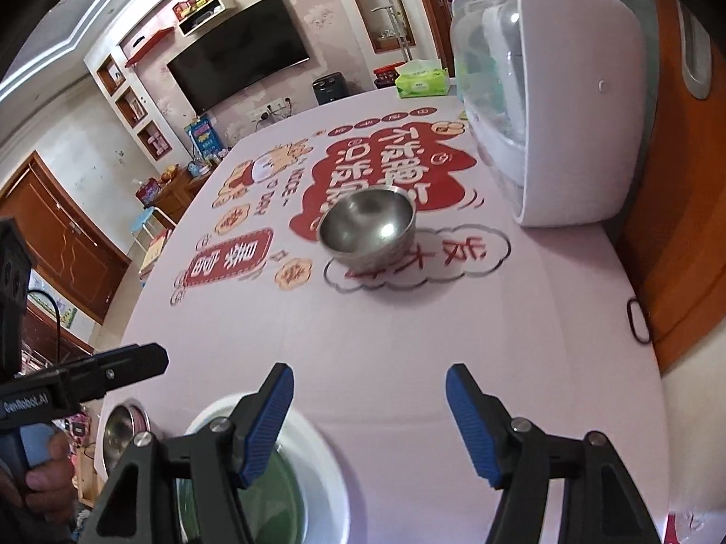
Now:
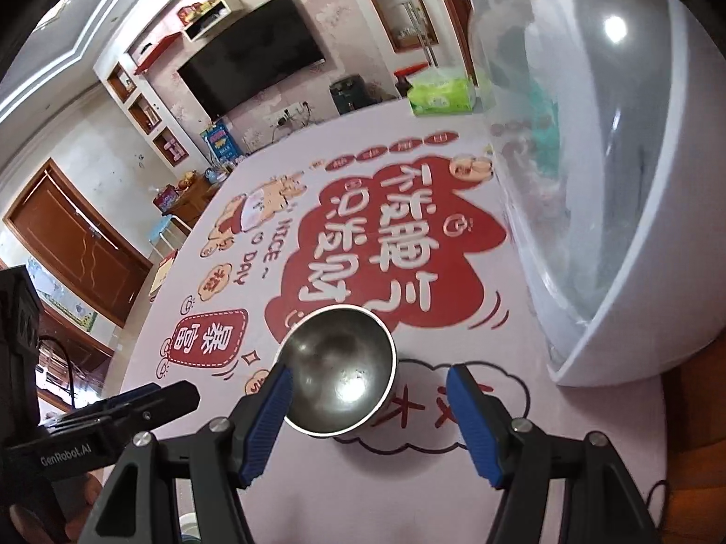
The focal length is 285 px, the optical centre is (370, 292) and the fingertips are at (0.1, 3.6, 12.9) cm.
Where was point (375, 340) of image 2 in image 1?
[398, 201]
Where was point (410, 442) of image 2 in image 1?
[428, 276]
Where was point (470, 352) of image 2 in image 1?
[461, 220]
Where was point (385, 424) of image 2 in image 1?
[406, 269]
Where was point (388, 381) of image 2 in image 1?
[411, 217]
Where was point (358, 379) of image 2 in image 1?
[388, 224]
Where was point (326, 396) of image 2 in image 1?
[362, 242]
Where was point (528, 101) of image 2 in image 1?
[487, 71]
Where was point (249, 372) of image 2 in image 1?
[279, 266]
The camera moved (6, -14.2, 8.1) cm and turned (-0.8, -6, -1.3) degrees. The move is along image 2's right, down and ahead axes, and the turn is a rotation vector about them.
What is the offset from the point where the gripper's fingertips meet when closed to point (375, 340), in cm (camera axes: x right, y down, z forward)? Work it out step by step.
Match in image 1: (398, 201)
Lens distortion: small
With the camera's turn undone = (398, 201) rotated by (0.8, 6, 1.3) degrees = (431, 196)
Disparity in y = 196 - 340 = -144 px
Pixels from centre = 196 - 292 = -96 px
Depth = (focal length × move down - pixels from centre × move ahead) / disparity = (285 × (-14.2) - (-96) × 8.1) / (-144) = (-4047 - (-777.6)) / (-144) = -3269.4 / (-144) = 22.7 cm
Right of the camera = (x - centre x) × depth / focal length = (375 - 370) × 22.7 / 285 = 0.4 cm
Down from the camera = (y - centre y) × depth / focal length = (340 - 292) × 22.7 / 285 = 3.8 cm
Offset = (right, down, depth) - fingertips = (0.4, 3.8, 22.7) - (0.1, 3.6, 12.9) = (0.3, 0.2, 9.8) cm
Between the fingers? no
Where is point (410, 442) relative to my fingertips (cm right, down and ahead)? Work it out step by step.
Match in image 1: (428, 276)
Lens distortion: too large to triangulate
Depth ≈ 20.9 cm
Right of the camera ≈ 3.3 cm
Down from the camera ≈ 12.3 cm
Offset = (right, down, depth) - fingertips = (3.3, 12.3, 20.9) - (0.1, 3.6, 12.9) = (3.2, 8.7, 8.0) cm
Between the fingers? no
